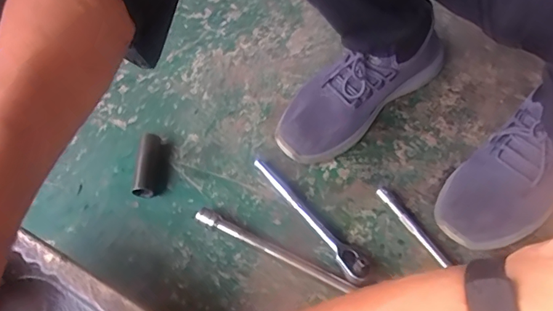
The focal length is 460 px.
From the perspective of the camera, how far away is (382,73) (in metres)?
0.55

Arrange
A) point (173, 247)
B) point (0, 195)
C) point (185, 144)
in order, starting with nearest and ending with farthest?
point (0, 195) < point (173, 247) < point (185, 144)

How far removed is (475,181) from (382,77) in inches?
6.30

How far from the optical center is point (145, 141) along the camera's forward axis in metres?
0.59

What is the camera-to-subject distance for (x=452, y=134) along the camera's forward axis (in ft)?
1.94

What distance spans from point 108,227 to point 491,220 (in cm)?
44.9

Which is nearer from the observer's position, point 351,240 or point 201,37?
point 351,240

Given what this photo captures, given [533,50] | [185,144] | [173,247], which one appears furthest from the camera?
[185,144]

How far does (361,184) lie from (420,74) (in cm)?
17.2

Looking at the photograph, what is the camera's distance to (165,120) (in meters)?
0.63

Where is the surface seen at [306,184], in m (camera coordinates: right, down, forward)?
(0.038, 0.036, 0.574)

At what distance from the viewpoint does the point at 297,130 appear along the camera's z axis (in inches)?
21.97

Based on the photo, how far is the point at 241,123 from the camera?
0.63 meters

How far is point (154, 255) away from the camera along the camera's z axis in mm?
545

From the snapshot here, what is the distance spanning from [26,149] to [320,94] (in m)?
0.39

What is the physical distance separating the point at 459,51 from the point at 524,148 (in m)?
0.21

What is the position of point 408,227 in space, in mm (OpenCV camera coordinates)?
(152, 83, 525)

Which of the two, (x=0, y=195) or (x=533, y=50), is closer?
(x=0, y=195)

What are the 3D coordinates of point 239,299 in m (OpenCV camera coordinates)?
(-0.041, 0.162, 0.512)

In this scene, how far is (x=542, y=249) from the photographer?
233mm

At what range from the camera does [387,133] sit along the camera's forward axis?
60.2 centimetres

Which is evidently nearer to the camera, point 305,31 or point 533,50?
point 533,50

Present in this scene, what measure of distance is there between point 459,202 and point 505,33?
0.625 ft
